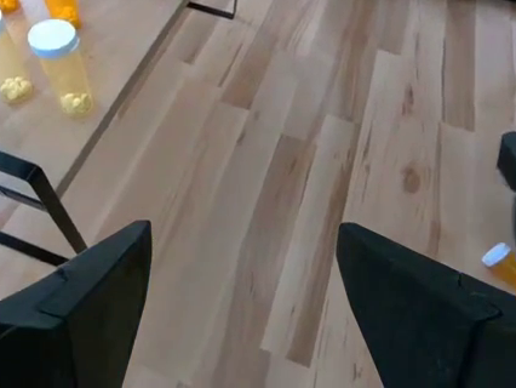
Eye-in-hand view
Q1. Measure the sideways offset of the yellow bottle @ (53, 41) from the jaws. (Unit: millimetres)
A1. 101 millimetres to the left

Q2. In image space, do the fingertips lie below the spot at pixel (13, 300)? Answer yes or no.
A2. no

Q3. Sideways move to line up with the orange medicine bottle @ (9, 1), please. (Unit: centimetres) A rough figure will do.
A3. 18 centimetres to the left

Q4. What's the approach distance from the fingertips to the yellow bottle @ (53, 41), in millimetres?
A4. 132 millimetres

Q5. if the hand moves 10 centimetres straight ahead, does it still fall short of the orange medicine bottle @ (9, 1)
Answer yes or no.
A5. yes

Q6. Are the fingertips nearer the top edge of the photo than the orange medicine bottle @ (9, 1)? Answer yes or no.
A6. no

